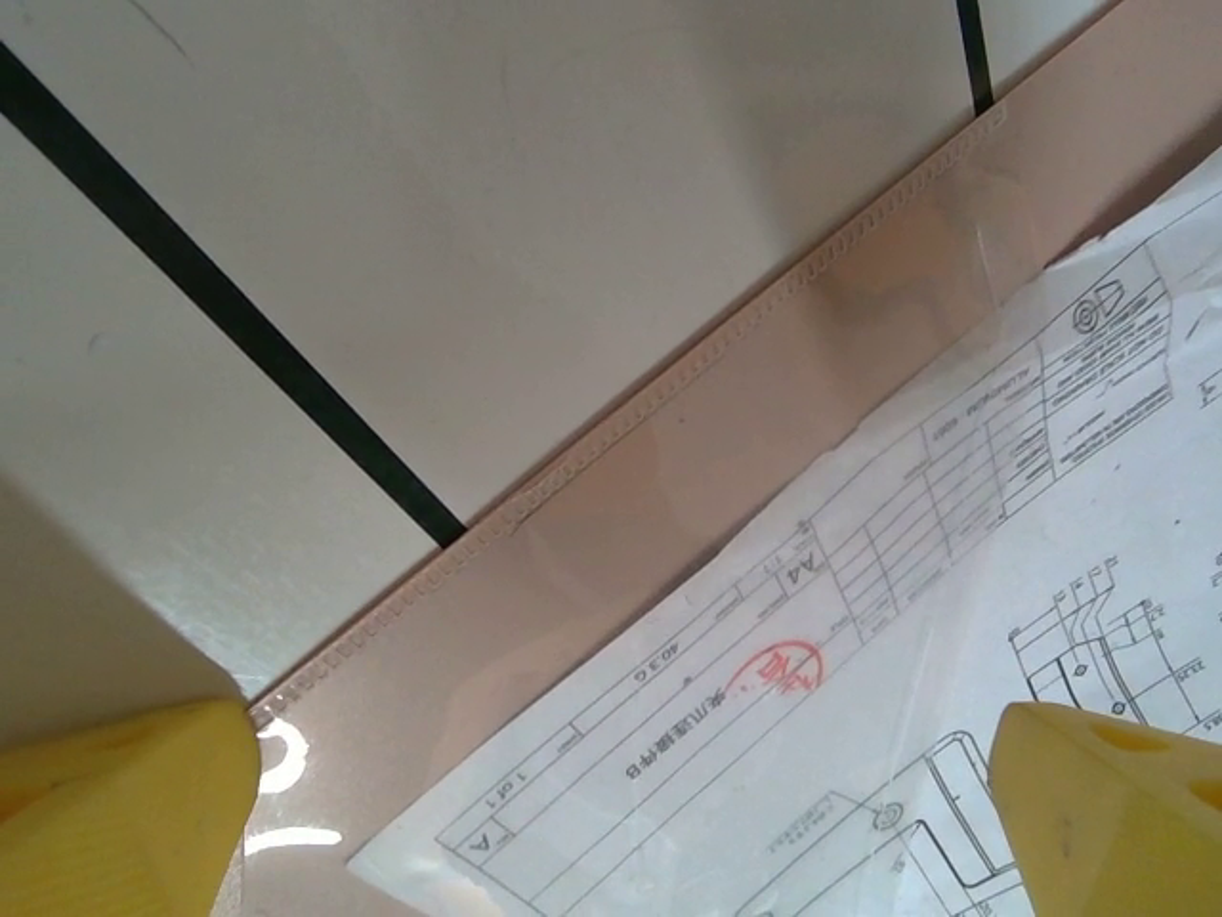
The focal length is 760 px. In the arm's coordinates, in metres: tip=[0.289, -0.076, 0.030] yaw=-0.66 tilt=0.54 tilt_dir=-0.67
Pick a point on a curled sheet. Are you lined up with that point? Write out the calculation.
Curled sheet: at (770, 753)
Going straight down, the gripper lands at: (537, 635)
Offset right in the image: about 0.046 m
Offset up in the image: about -0.046 m
Image right, in the arm's axes = (cos(yaw), sin(yaw)) = (cos(-0.66), sin(-0.66)) = (0.790, -0.613)
Image up, in the arm's axes = (-sin(yaw), cos(yaw)) = (0.613, 0.790)
Move = offset right * image right + offset up * image up = 0.046 * (0.790, -0.613) + (-0.046) * (0.613, 0.790) = (0.008, -0.065) m
New position = tip + move = (0.289, -0.076) + (0.008, -0.065) = (0.297, -0.141) m
Length of the move = sqrt(0.008^2 + (-0.065)^2) = 0.065 m
Lined up (within 0.02 m)? 0.065 >= 0.02, so no
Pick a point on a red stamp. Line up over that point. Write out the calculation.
Red stamp: at (787, 667)
Going straight down, the gripper lands at: (537, 635)
Offset right in the image: about 0.049 m
Offset up in the image: about -0.025 m
Image right, in the arm's axes = (cos(yaw), sin(yaw)) = (cos(-0.66), sin(-0.66)) = (0.790, -0.613)
Image up, in the arm's axes = (-sin(yaw), cos(yaw)) = (0.613, 0.790)
Move = offset right * image right + offset up * image up = 0.049 * (0.790, -0.613) + (-0.025) * (0.613, 0.790) = (0.023, -0.050) m
New position = tip + move = (0.289, -0.076) + (0.023, -0.050) = (0.312, -0.126) m
Length of the move = sqrt(0.023^2 + (-0.050)^2) = 0.055 m
Lined up to begin with (within 0.02 m)? 0.055 >= 0.02, so no
